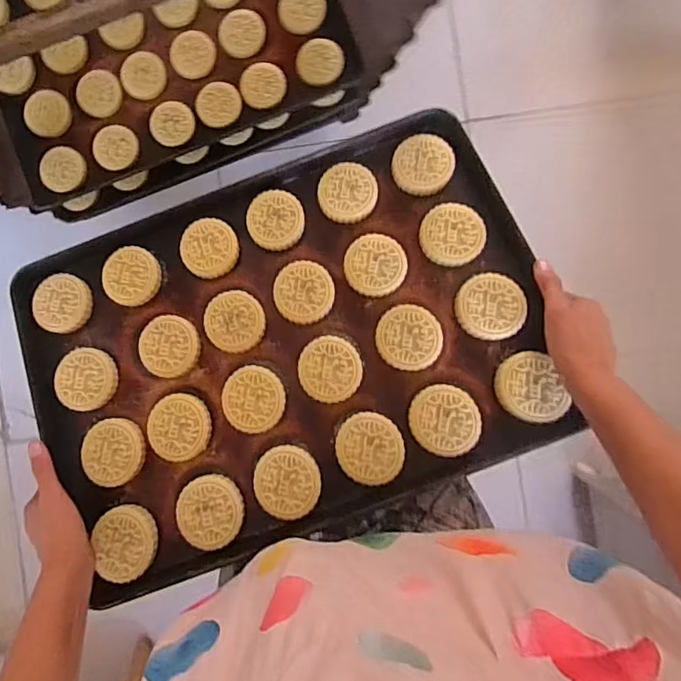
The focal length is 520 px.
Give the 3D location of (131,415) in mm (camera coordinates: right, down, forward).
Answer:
(-247, 86, 605)

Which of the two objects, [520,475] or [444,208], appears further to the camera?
[520,475]

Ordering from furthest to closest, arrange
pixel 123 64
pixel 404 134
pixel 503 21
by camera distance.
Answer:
pixel 503 21, pixel 123 64, pixel 404 134

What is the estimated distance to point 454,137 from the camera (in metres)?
0.624

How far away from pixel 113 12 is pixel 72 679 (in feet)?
1.825

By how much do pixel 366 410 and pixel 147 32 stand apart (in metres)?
0.684

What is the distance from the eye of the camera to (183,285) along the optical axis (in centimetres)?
62.9

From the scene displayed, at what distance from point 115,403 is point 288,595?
37.7 centimetres

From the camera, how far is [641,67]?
1.286 metres

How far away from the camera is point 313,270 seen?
613 millimetres

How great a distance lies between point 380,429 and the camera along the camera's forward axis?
1.960ft

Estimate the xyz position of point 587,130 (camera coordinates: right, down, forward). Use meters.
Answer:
(0.600, -0.529, 1.328)

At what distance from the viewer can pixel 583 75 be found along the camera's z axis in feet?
4.162

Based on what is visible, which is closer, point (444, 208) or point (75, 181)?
point (444, 208)

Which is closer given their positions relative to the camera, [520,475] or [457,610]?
[457,610]

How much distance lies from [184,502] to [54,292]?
29.2cm

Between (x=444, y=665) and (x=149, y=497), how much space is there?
422 mm

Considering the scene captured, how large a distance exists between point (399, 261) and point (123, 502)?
0.421m

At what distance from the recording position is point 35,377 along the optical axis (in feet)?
1.938

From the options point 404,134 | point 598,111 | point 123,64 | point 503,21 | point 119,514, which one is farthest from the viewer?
point 598,111

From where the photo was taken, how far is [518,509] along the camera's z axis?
1.401 metres

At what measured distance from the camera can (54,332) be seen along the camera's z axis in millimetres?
596

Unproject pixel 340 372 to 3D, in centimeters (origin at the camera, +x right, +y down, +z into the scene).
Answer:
(-0.5, 3.0, 60.4)
